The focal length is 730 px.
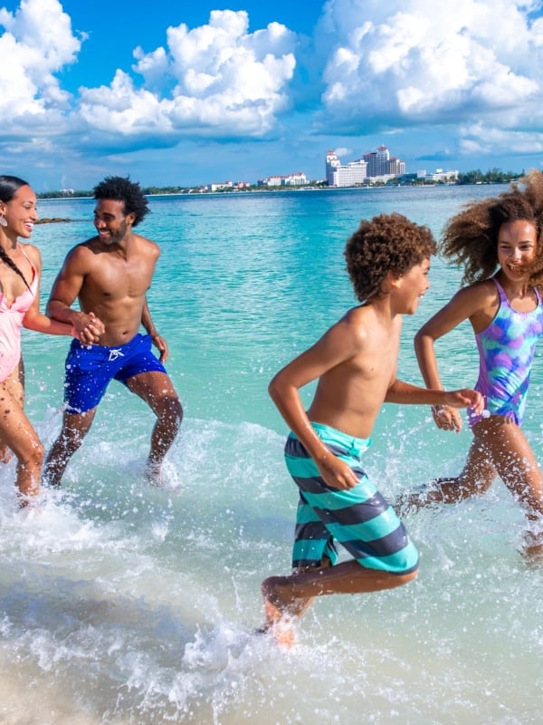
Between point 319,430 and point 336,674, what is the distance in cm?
111

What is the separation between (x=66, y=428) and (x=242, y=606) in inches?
78.7

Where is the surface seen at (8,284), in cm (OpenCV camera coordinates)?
(-156, -46, 430)

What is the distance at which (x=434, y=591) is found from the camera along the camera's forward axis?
12.7ft

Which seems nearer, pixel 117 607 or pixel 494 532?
pixel 117 607

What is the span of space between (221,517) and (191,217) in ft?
193

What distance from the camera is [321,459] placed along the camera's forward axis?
2787 millimetres

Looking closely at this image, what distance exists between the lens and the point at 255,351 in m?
10.1

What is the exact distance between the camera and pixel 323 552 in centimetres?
318

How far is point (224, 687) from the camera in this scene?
3057 mm

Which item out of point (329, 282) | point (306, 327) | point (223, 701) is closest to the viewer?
point (223, 701)

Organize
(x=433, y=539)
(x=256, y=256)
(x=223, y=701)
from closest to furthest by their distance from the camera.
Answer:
1. (x=223, y=701)
2. (x=433, y=539)
3. (x=256, y=256)

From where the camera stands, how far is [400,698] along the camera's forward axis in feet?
9.93

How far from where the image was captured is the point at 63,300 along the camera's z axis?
4.83m

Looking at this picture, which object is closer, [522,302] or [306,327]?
[522,302]

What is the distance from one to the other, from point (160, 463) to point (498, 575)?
256cm

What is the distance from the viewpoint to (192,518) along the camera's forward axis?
4914 mm

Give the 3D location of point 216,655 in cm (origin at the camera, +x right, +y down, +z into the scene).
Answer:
(-24, 130, 324)

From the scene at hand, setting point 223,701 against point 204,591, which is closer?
point 223,701

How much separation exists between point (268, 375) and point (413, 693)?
5815 mm

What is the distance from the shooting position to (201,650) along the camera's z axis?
3275mm

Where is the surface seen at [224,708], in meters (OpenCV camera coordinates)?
(-0.19, 1.41, 2.96)

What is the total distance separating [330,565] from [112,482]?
2.76 m
